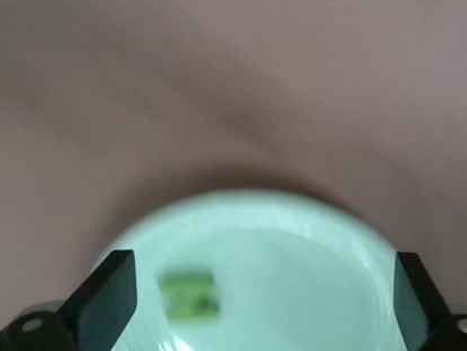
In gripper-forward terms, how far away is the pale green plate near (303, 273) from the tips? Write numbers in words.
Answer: Nine centimetres.
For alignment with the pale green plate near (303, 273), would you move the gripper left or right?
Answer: Right.
